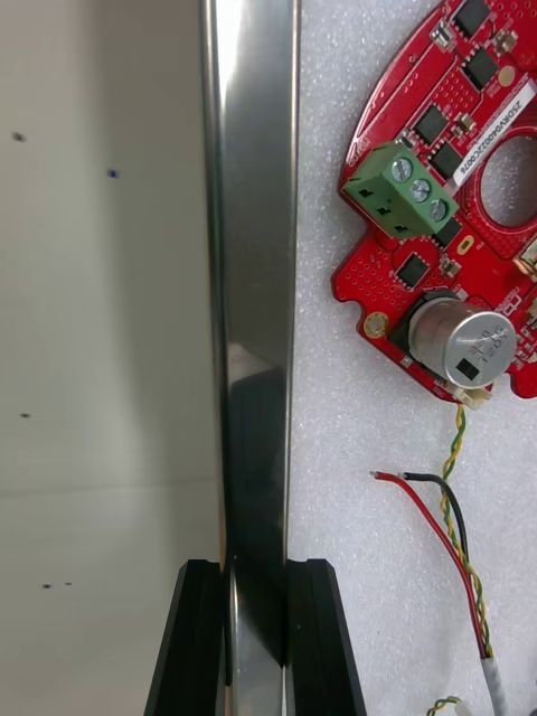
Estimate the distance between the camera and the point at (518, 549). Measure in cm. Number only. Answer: 20.0
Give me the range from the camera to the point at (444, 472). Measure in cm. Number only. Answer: 16.9
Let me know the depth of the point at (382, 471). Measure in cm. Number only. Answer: 16.2
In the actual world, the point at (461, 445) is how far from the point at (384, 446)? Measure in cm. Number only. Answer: 3.2
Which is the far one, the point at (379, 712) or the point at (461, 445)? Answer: point at (379, 712)
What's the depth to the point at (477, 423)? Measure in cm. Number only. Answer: 16.2
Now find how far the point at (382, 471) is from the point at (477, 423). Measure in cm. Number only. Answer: 4.0
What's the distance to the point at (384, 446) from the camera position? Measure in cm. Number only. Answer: 15.8
